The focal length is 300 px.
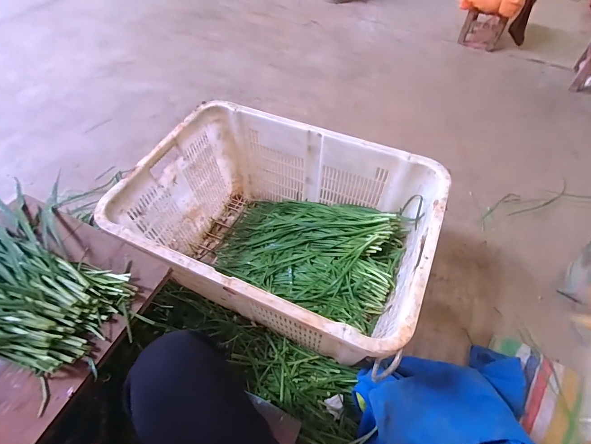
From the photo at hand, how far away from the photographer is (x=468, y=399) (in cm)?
63.7

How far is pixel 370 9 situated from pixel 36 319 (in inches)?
87.77

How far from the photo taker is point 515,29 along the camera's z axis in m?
1.601

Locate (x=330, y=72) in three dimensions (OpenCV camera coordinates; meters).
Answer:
(0.184, -0.793, 1.654)

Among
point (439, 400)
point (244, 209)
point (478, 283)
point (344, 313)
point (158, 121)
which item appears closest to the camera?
point (439, 400)

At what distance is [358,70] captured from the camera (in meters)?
1.643

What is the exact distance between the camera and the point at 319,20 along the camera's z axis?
188.0 cm

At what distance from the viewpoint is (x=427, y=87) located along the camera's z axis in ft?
4.830

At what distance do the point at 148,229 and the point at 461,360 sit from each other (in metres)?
0.901

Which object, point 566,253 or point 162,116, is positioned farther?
point 162,116

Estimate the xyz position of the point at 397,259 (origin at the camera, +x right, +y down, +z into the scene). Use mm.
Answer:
(261, 96, 786)

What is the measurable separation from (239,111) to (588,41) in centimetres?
166.2

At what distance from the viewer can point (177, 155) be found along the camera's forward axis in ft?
2.661

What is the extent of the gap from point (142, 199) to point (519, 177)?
4.282 ft

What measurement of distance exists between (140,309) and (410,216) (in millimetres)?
671

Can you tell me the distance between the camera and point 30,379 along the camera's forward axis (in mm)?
451

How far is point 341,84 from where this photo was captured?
1594mm

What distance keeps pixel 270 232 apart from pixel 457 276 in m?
0.597

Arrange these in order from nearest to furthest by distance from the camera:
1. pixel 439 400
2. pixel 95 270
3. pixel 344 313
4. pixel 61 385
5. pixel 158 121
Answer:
pixel 61 385
pixel 95 270
pixel 439 400
pixel 344 313
pixel 158 121

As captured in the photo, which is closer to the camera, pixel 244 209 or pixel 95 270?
pixel 95 270

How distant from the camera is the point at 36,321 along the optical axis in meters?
0.455

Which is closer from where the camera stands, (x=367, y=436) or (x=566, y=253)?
(x=367, y=436)

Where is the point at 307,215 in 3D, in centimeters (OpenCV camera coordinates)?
(3.6, -1.9, 90.6)
